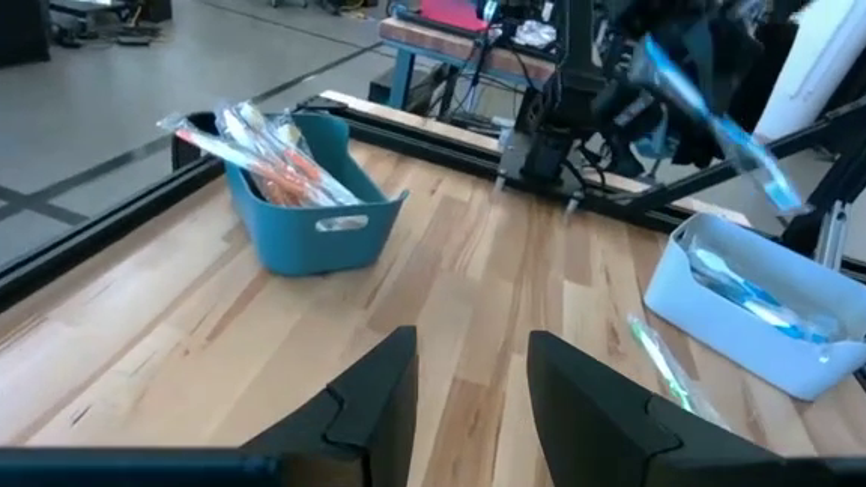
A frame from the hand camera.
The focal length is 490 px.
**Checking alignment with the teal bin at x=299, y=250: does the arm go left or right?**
Going by the photo, left.

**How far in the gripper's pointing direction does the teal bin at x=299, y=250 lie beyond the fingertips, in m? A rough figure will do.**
0.31 meters.

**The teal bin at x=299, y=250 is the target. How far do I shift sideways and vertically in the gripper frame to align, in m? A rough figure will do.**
Move the gripper 0.13 meters to the left and 0.07 meters down.

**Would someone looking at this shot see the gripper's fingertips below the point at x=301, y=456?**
No.

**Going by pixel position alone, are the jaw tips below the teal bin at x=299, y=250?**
Yes.

